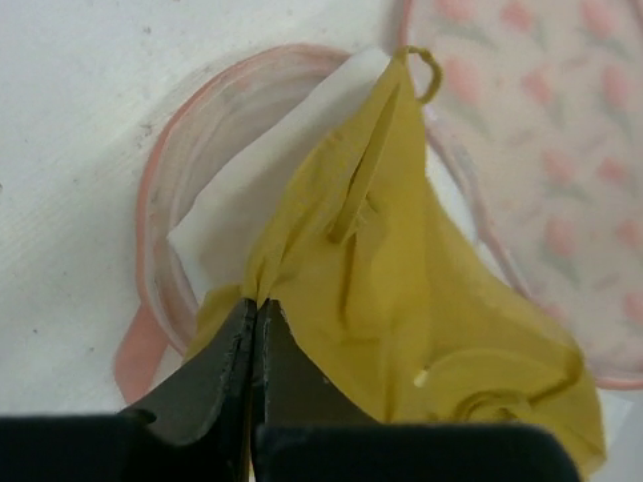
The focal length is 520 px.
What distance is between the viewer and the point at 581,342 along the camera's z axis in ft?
1.150

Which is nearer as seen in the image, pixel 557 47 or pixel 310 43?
pixel 310 43

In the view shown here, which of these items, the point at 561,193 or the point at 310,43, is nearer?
the point at 310,43

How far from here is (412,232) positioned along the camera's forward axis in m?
0.260

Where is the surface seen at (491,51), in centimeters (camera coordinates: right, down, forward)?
(10.1, -11.3, 30.8)

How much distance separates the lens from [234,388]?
0.084m

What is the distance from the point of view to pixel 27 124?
0.236m

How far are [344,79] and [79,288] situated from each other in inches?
6.71

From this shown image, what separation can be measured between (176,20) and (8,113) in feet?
0.303

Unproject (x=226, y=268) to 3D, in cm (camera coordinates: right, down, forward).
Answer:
(-4.6, 1.3, 25.0)

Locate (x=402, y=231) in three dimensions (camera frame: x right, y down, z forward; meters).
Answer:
(0.040, -0.005, 0.257)

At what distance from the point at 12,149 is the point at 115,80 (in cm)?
5.8

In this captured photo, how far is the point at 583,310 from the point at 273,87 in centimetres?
24.6

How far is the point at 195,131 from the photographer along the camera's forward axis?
26.0 cm

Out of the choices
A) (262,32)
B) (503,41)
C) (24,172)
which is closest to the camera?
(24,172)

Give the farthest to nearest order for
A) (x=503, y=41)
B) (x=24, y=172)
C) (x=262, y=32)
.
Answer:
(x=503, y=41)
(x=262, y=32)
(x=24, y=172)

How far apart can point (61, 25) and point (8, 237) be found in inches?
4.11

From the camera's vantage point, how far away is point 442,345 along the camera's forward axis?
0.274 metres

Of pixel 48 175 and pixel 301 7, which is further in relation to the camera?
pixel 301 7

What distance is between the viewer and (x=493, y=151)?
31.4 centimetres

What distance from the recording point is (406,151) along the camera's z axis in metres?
0.250

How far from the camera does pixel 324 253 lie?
0.785 ft

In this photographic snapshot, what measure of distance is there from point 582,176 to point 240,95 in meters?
0.224
